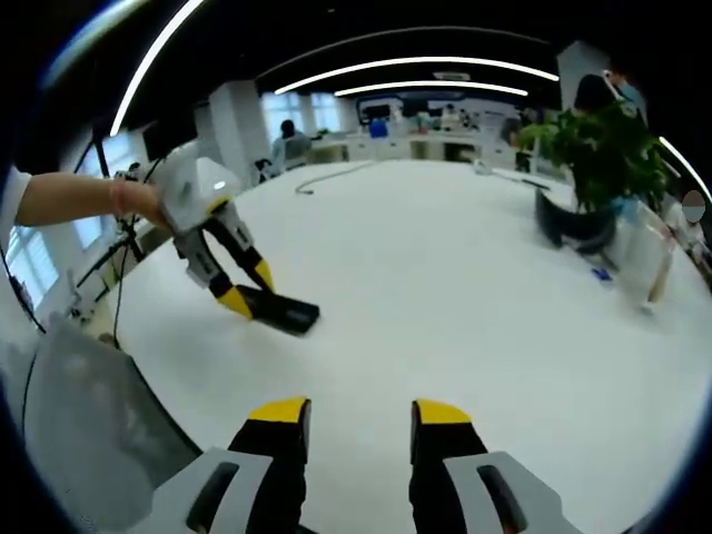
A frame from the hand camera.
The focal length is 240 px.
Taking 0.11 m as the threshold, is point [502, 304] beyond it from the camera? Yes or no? Yes.
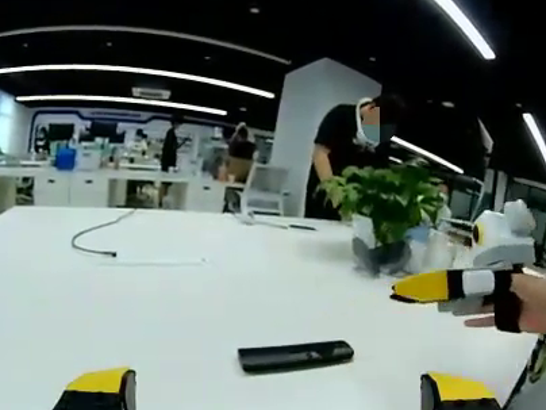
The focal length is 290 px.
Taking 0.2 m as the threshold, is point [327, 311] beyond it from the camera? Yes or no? Yes.
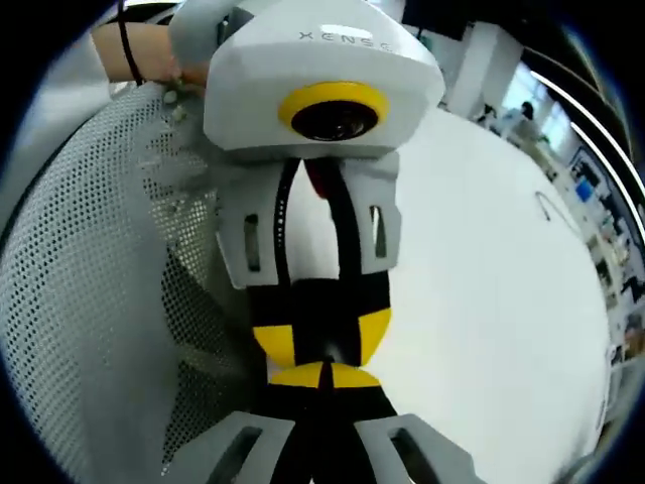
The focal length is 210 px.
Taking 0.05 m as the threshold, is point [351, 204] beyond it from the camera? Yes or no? Yes.
